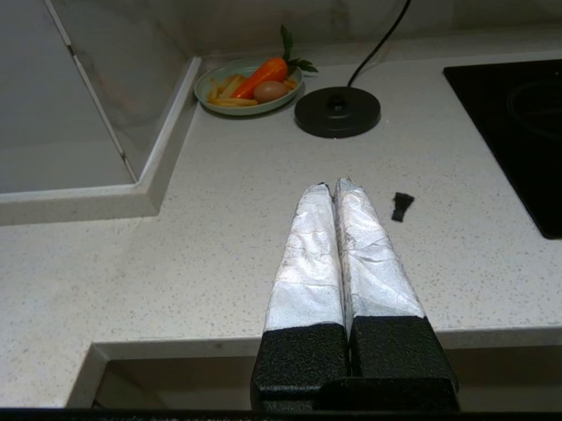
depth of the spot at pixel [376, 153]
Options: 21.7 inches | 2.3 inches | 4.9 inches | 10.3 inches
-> 21.7 inches
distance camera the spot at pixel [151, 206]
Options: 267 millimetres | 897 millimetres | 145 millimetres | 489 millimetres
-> 489 millimetres
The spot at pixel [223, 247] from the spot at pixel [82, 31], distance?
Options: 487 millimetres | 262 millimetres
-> 262 millimetres
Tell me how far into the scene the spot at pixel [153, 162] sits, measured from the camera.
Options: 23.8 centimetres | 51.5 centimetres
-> 51.5 centimetres
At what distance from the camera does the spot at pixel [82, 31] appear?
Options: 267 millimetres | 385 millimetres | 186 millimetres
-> 385 millimetres
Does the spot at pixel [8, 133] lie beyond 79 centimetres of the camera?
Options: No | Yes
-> No
